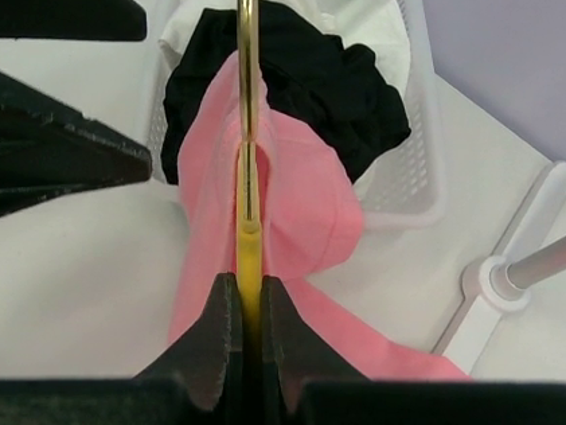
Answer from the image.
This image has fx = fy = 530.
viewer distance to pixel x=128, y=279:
45.8 cm
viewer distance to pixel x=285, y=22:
43.6 cm
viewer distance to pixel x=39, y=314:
42.7 cm
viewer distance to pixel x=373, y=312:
49.0 cm
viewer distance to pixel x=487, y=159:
61.0 cm
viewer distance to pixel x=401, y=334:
48.6 cm
